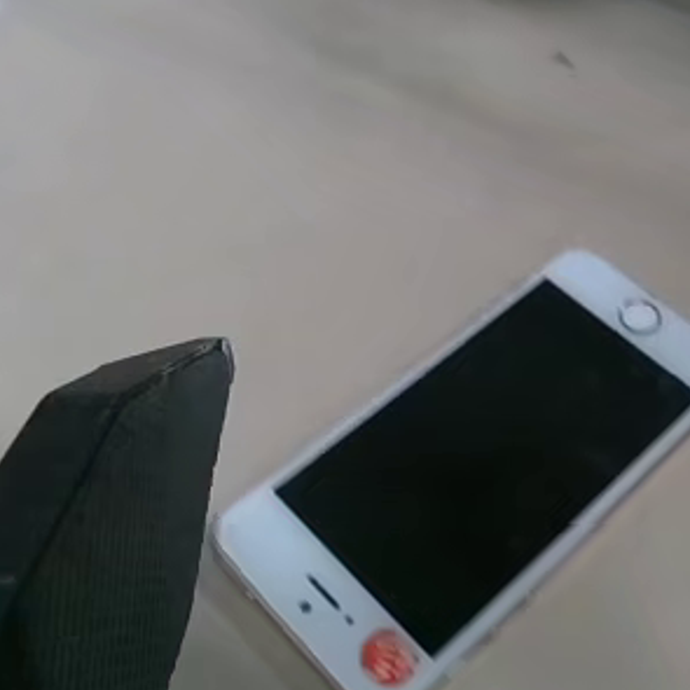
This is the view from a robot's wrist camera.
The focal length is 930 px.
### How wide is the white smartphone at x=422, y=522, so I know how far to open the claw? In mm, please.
52 mm.

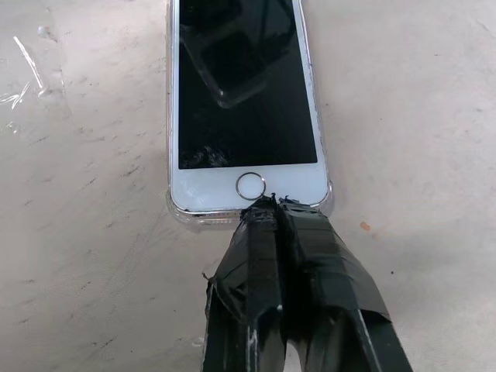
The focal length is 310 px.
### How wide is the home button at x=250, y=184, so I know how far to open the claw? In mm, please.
10 mm.

